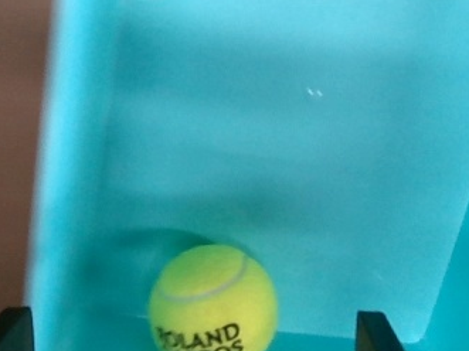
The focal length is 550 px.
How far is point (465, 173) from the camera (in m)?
0.32
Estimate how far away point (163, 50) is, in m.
0.28
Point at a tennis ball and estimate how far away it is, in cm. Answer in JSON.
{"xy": [211, 310], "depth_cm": 26.7}
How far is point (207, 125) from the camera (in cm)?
29.8
